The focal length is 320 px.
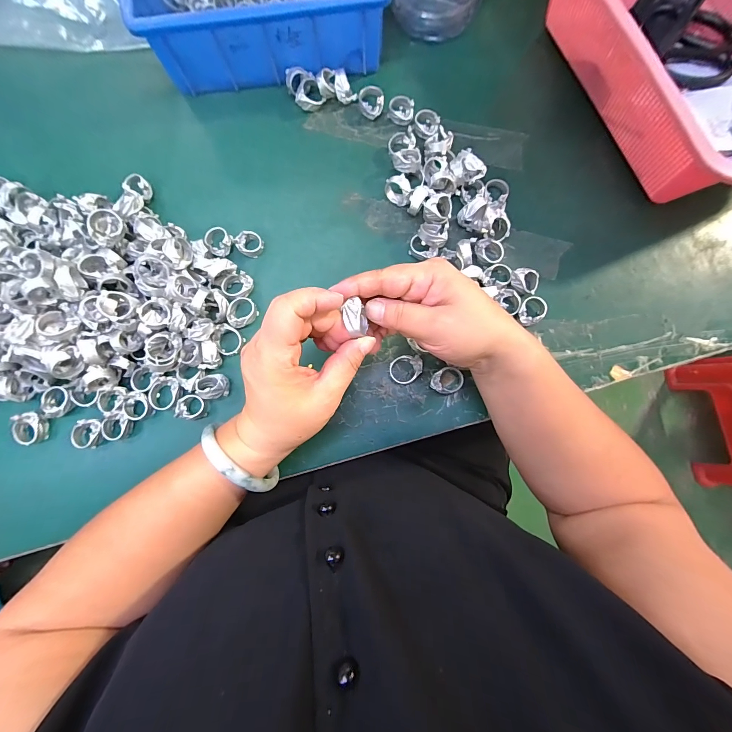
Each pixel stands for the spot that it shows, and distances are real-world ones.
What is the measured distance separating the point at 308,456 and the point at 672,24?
0.537 metres

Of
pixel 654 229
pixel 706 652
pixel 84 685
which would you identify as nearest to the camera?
pixel 706 652

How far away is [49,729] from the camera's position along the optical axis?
15.0 cm

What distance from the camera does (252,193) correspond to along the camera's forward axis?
33.4cm

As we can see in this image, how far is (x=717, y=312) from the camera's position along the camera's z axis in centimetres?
30.4

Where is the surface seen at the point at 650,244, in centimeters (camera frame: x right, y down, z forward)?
(28.9, -12.4, 32.0)

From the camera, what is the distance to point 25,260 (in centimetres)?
26.5

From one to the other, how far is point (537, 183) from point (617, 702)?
38.7cm

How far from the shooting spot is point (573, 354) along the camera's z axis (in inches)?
11.92

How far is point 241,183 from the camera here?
0.336 metres

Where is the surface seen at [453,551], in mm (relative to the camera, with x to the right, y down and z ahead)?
(52, 110, 188)

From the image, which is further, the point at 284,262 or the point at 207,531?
the point at 284,262

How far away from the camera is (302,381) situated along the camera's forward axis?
0.205m

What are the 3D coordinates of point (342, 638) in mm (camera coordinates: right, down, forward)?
(-11, 131, 152)

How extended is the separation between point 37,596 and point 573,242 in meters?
0.512

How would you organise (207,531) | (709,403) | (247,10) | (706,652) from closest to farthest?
1. (706,652)
2. (207,531)
3. (247,10)
4. (709,403)

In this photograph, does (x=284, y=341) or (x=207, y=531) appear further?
(x=207, y=531)

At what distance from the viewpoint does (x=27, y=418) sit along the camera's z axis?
293mm

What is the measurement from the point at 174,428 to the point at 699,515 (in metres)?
1.496

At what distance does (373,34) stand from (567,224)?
268 millimetres

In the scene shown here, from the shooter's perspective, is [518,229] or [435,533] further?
[518,229]

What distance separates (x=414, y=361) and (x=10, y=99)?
53.8 cm

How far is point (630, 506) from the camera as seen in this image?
9.65 inches
